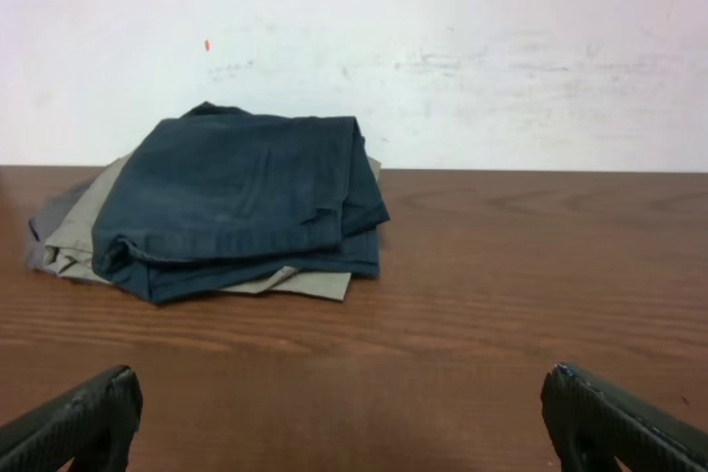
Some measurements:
Approach-axis distance from fingertips to the dark garment at x=245, y=197, please.
(1) 18.5 inches
(2) 11.6 inches
(3) 7.3 inches
(4) 29.6 inches
2
I need to center on the dark garment at x=245, y=197. Shift left or right?
(1) left
(2) right
1
